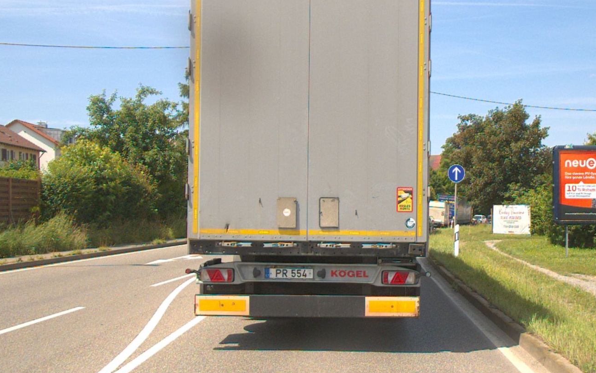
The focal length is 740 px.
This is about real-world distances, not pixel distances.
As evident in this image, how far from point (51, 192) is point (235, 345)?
17321mm

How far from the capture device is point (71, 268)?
17993mm

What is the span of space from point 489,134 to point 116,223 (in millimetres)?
30830

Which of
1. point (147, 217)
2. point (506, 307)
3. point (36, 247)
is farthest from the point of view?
point (147, 217)

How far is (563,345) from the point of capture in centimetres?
706

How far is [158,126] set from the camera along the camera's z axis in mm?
32010

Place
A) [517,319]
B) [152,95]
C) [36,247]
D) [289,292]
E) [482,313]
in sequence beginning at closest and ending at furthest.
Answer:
[289,292] < [517,319] < [482,313] < [36,247] < [152,95]

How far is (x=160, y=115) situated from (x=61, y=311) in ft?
74.4

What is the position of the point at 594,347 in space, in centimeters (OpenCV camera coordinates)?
(288, 150, 699)

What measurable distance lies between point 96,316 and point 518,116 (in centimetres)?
4375

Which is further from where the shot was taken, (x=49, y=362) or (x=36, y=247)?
(x=36, y=247)

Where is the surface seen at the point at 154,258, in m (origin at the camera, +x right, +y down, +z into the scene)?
(-4.09, 1.96, 21.54)

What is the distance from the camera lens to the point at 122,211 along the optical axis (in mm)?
28161

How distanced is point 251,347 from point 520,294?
514cm

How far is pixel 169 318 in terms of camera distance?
10206 millimetres

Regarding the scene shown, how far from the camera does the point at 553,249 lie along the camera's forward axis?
1231 inches

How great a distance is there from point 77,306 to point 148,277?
4762 millimetres

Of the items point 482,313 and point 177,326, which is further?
point 482,313

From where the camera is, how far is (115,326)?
9.57m

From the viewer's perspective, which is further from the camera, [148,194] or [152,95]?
[152,95]

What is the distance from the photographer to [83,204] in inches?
981

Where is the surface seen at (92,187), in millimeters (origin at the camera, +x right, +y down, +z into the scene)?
(-6654, 43, 24679)

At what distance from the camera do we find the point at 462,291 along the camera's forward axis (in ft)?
44.8
